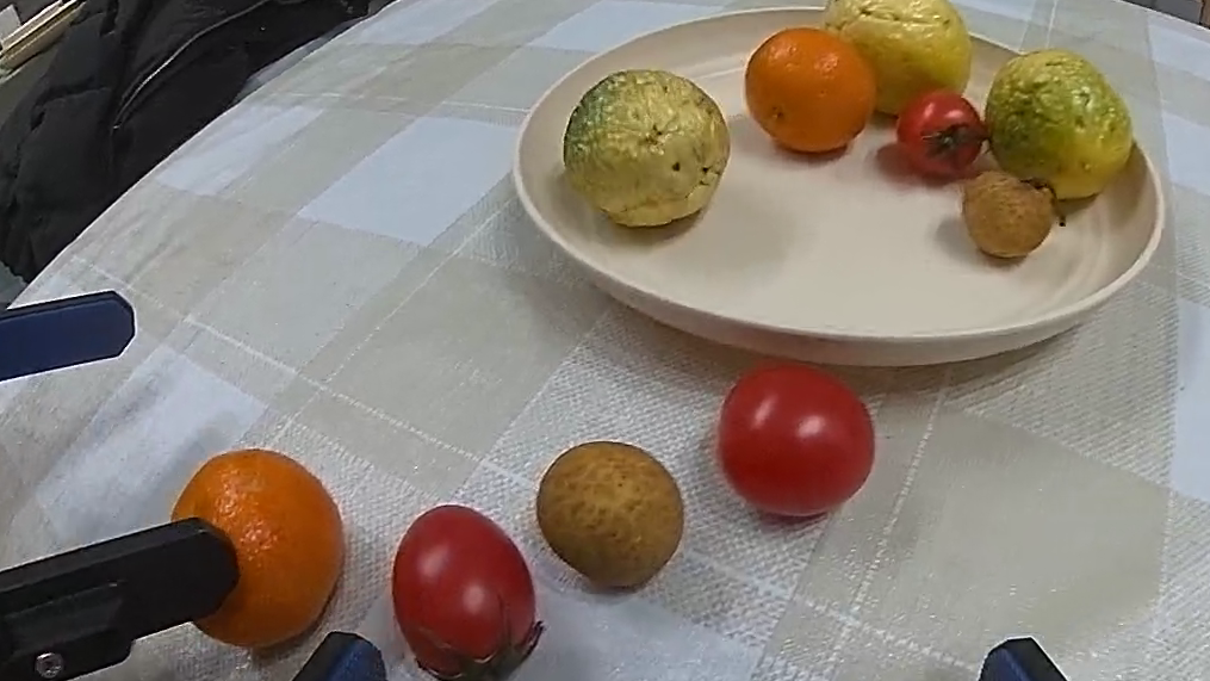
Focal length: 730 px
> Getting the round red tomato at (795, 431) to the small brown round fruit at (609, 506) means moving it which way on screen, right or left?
left
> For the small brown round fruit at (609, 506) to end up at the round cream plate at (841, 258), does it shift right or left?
right
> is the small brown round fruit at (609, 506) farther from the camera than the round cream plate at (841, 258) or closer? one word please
closer
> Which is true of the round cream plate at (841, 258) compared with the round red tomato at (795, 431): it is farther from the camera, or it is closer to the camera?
farther
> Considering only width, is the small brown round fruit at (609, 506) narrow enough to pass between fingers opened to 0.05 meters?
yes
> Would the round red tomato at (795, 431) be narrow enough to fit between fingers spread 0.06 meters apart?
yes
